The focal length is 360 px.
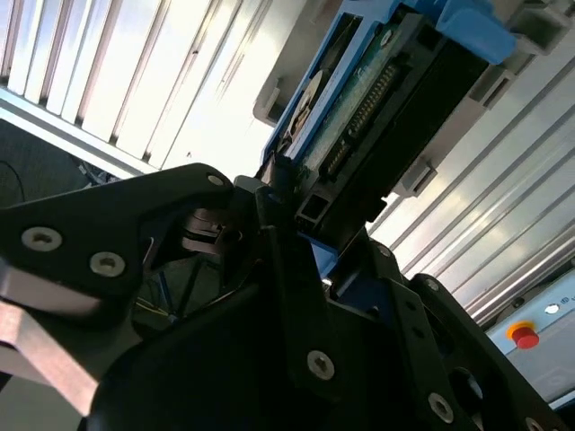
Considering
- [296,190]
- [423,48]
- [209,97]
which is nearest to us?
[423,48]

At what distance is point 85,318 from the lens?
0.065 m

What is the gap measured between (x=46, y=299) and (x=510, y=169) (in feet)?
1.492

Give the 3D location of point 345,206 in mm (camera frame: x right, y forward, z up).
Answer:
(19, 115, 2)

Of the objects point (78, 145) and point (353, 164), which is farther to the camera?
point (78, 145)

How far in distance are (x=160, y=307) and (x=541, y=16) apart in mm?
1646

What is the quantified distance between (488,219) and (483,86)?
0.173 meters

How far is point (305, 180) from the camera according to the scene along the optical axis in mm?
125

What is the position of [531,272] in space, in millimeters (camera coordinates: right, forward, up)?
(330, 474, -80)

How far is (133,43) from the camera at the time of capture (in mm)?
348

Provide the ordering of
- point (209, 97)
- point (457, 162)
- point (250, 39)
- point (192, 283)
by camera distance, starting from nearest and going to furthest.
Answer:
1. point (250, 39)
2. point (209, 97)
3. point (457, 162)
4. point (192, 283)

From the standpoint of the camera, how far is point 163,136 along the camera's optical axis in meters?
0.399

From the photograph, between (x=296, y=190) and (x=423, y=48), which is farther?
(x=296, y=190)

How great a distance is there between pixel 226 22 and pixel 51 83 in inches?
7.91

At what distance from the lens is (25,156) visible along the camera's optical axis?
1.327 metres

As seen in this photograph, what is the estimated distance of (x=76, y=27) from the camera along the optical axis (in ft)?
1.124

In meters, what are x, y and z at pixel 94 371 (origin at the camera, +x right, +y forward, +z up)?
(-0.033, 0.062, -0.028)

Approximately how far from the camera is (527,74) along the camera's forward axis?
34.9 centimetres

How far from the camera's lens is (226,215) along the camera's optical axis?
0.112 meters

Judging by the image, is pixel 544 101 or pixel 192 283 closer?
pixel 544 101

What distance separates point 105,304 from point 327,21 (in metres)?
0.333

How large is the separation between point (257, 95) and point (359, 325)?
1.053 feet

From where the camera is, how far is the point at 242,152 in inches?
15.87
